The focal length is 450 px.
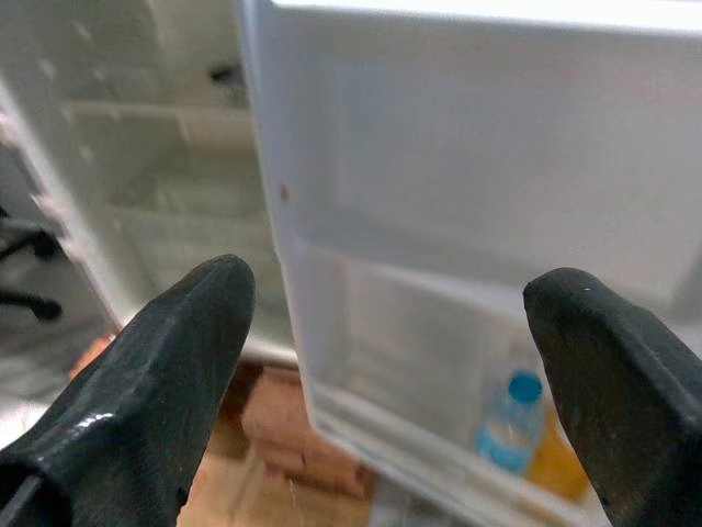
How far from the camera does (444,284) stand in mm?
370

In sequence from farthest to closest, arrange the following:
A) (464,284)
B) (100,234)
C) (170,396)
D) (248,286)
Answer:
(100,234) → (464,284) → (248,286) → (170,396)

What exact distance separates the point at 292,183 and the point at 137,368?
33.6 centimetres

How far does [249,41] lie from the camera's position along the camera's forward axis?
0.979 ft

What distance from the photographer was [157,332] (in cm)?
6.7

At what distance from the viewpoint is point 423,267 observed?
0.377 m

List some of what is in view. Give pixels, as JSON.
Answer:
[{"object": "door shelf", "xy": [440, 461]}]

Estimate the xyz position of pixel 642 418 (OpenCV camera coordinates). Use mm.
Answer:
(42, 23, 65)

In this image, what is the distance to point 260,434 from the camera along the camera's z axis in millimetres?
757

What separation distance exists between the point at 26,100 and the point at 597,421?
74.9 centimetres

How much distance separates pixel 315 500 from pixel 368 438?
350 mm

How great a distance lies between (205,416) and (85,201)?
76.3 centimetres

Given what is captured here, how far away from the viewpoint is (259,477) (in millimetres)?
882

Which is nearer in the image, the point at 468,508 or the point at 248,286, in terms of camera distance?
the point at 248,286

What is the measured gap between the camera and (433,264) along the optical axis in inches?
14.68

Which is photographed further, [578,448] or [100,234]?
[100,234]

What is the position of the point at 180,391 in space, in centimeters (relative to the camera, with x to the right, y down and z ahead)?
(-2.6, 2.0, 6.7)

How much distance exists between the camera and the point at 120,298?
808 millimetres
